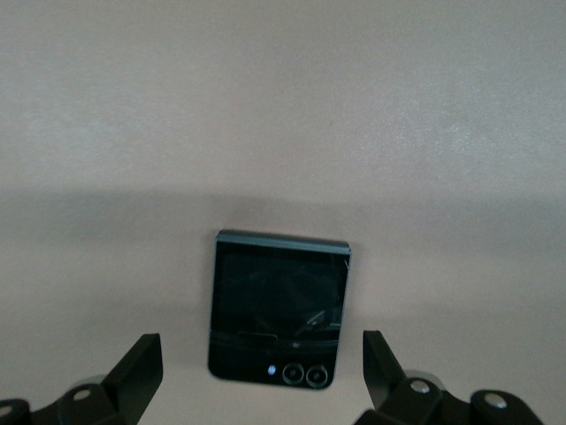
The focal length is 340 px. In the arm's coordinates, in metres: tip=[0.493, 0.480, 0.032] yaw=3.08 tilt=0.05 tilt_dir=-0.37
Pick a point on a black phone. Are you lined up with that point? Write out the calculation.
Black phone: at (279, 305)
Where the gripper would land: (267, 317)
Offset right in the image ≈ 0.007 m
Offset up in the image ≈ 0.006 m
Image right, in the arm's axes = (cos(yaw), sin(yaw)) = (cos(3.08), sin(3.08)) = (-0.998, 0.062)
Image up, in the arm's axes = (-sin(yaw), cos(yaw)) = (-0.062, -0.998)
Move = offset right · image right + offset up · image up = 0.007 · (-0.998, 0.062) + 0.006 · (-0.062, -0.998) = (-0.007, -0.006) m
Goal = tip + move = (0.493, 0.480) + (-0.007, -0.006) = (0.486, 0.474) m
Length of the move = √((-0.007)² + (-0.006)²) = 0.009 m
Lined up (within 0.02 m)? 0.009 < 0.02, so yes
